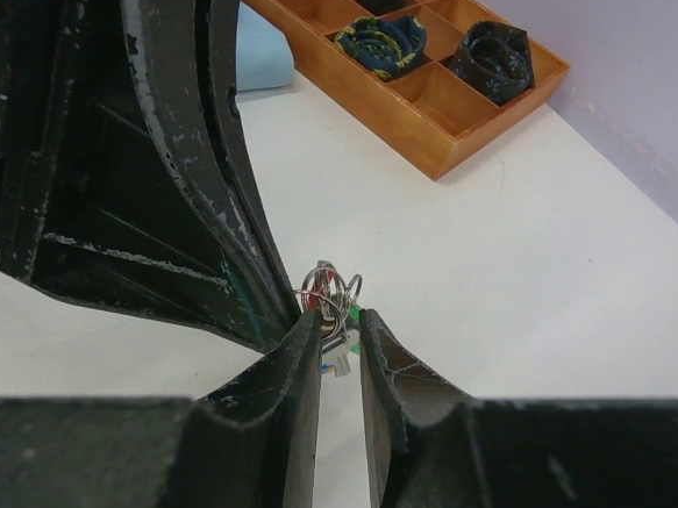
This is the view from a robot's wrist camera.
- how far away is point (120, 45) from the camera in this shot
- Point (120, 45) sits about 91 mm away.
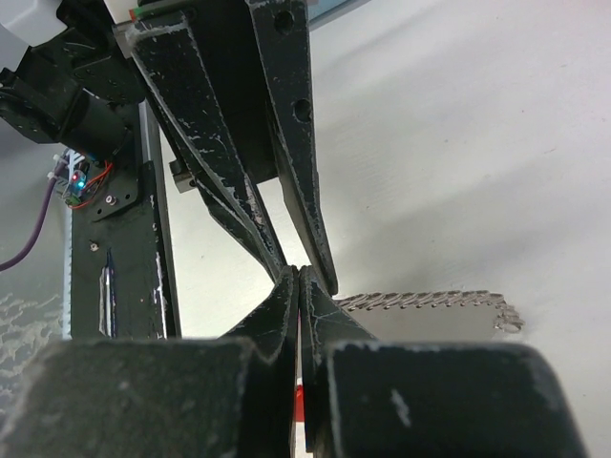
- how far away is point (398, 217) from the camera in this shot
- Point (398, 217) sits about 287 mm away.
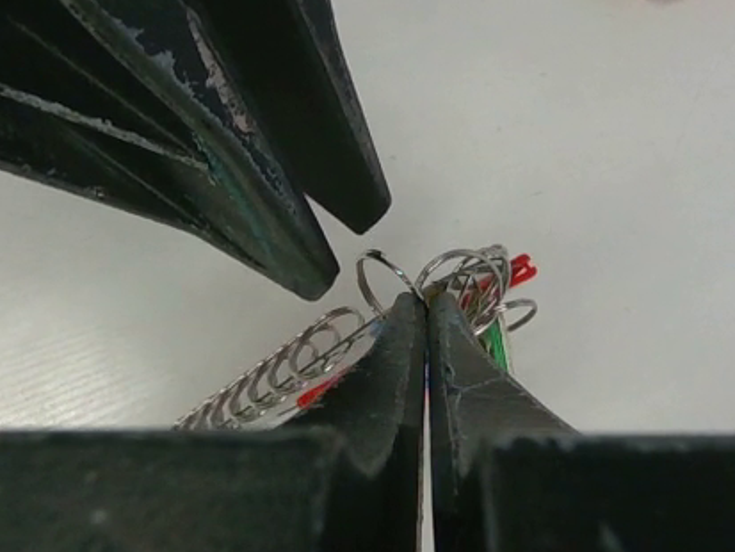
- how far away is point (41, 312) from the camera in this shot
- Point (41, 312) sits about 283 mm away.
